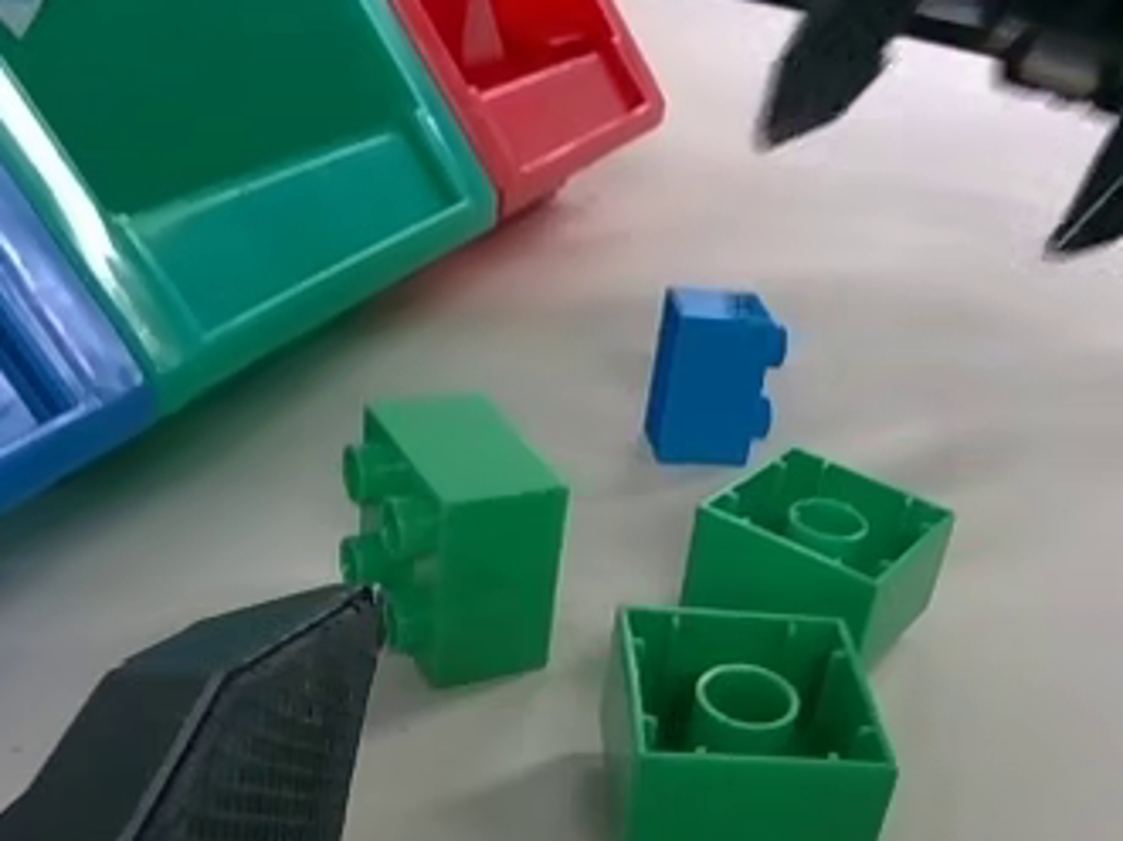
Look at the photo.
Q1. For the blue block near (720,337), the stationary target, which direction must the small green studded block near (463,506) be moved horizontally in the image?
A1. right

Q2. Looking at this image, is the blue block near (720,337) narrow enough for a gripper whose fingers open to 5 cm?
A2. yes

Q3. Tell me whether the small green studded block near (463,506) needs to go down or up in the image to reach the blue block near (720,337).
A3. up

